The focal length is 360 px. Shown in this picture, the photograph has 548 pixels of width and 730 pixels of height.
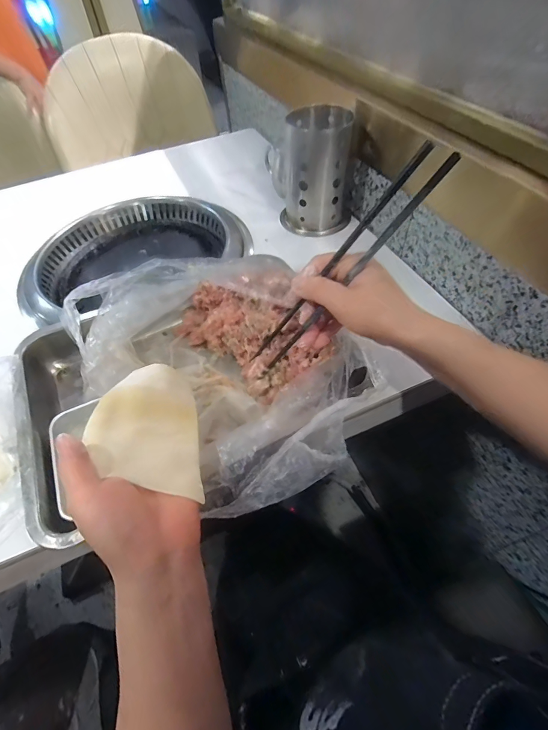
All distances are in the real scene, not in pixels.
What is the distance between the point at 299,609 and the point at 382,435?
0.64 meters

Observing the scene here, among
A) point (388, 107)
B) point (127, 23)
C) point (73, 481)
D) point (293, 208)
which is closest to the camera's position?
point (73, 481)

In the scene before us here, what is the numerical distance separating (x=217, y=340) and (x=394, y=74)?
0.41 metres

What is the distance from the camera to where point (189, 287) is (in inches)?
16.19

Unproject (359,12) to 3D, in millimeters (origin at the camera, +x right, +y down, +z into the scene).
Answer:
(118, -493, 506)

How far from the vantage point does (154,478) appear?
0.26 m

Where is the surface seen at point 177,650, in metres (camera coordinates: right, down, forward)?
(-0.058, 0.168, 0.208)

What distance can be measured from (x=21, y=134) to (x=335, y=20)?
0.87 meters

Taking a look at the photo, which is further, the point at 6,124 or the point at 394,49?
the point at 6,124

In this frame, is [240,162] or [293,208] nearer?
[293,208]

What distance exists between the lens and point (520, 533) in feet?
1.73

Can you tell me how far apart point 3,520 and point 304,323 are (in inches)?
13.49

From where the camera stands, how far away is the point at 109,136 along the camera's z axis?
1.00 m

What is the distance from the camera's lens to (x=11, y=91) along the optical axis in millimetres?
871

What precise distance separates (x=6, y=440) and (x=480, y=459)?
2.001 feet

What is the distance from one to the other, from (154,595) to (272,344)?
10.14 inches

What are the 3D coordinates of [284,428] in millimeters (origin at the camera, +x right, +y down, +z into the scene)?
(8, 56, 315)

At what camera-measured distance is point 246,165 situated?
0.72 m

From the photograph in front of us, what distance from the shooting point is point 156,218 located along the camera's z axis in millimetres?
684

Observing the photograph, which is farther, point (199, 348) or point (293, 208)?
point (293, 208)

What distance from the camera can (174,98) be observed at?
1003 mm

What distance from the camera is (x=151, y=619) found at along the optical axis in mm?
201

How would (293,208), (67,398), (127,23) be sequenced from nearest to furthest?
(67,398) < (293,208) < (127,23)
